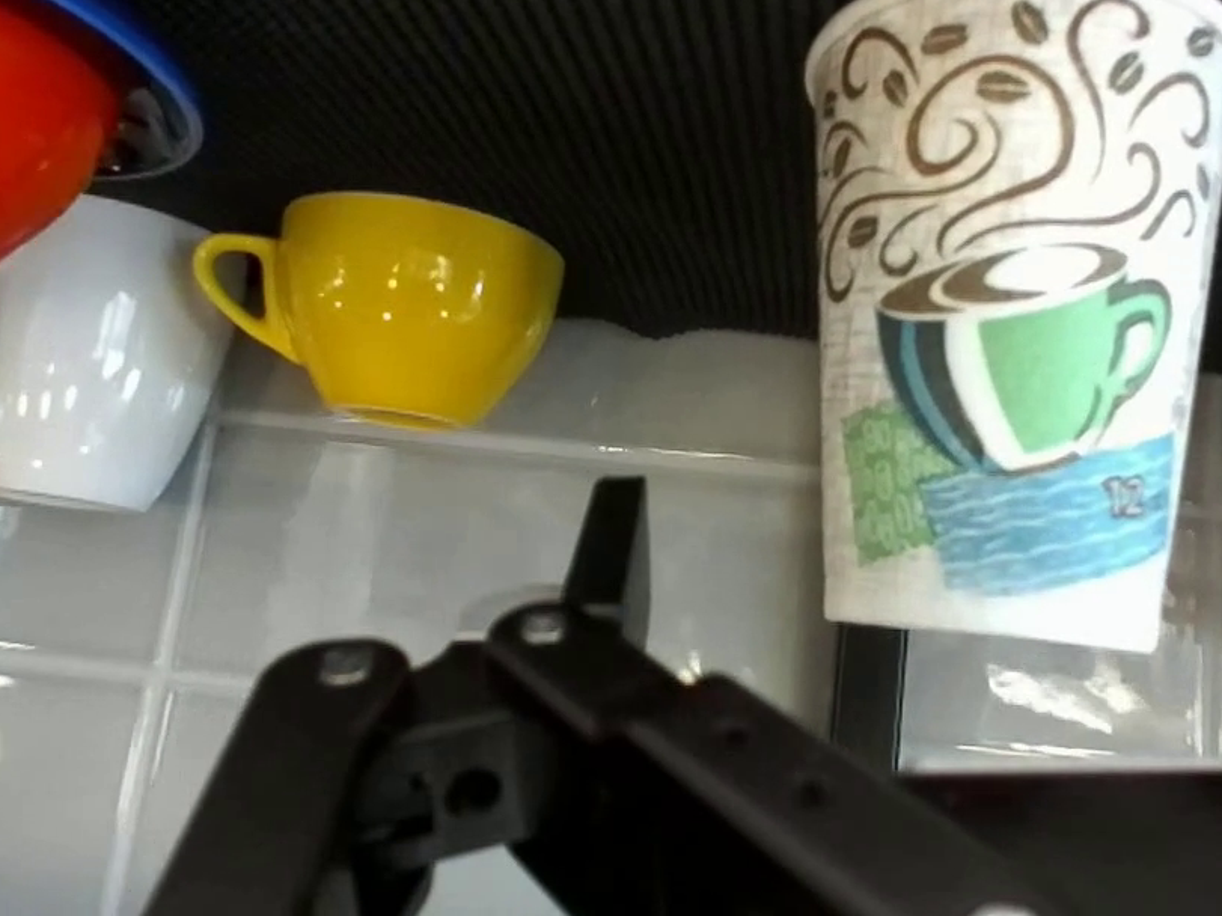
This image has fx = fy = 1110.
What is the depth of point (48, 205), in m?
0.23
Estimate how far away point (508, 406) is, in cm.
44.8
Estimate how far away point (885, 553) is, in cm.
18.8
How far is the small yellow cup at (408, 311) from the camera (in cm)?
35.2
